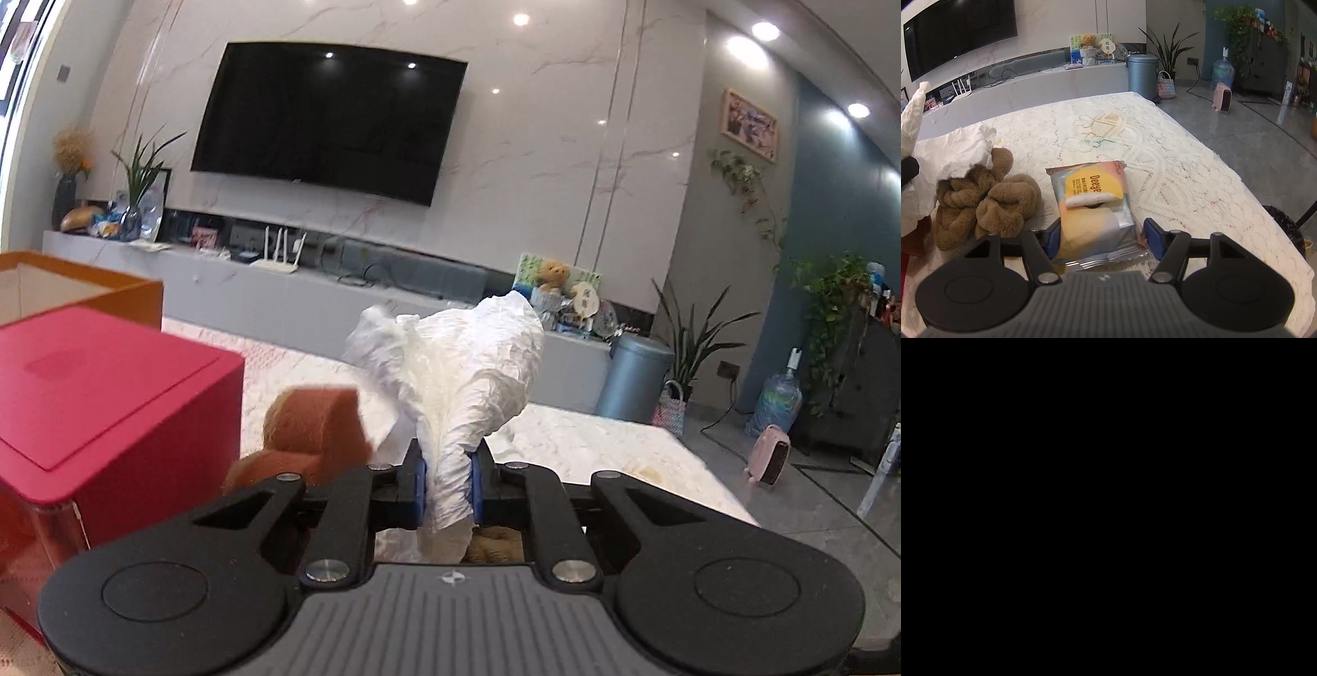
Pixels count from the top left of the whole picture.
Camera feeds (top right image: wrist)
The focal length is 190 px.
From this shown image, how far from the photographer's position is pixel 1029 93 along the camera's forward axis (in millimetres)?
1310

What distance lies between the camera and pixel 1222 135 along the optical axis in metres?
1.036

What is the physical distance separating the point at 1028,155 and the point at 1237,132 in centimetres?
130.3

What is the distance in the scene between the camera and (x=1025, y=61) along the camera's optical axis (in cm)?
133.7

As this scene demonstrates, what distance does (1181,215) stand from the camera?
172mm

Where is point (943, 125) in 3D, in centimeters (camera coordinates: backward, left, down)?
(-118.3, 139.1, -41.3)

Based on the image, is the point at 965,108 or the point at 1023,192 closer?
the point at 1023,192

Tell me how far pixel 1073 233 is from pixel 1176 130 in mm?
252

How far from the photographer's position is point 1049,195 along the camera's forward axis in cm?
19.9

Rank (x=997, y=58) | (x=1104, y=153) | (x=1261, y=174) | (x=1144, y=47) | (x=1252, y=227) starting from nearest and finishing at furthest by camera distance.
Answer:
(x=1252, y=227) < (x=1104, y=153) < (x=1261, y=174) < (x=997, y=58) < (x=1144, y=47)

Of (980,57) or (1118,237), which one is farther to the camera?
(980,57)

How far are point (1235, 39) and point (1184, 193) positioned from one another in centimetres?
240.1

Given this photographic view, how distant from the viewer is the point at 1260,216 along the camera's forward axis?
155mm

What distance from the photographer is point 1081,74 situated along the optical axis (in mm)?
1334

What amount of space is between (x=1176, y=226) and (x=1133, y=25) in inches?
71.66

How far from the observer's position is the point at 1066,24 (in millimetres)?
1218

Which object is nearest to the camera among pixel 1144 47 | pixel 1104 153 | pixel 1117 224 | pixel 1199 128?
pixel 1117 224

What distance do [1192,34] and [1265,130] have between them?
1081 millimetres

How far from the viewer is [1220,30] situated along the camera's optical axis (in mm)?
1433

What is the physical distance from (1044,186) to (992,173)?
63mm

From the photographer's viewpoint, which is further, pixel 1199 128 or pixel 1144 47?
pixel 1144 47

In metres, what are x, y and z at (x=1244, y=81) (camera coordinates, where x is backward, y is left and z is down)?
(-1.647, -1.613, -1.078)

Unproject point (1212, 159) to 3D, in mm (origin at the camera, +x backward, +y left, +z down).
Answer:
(-234, -144, -20)
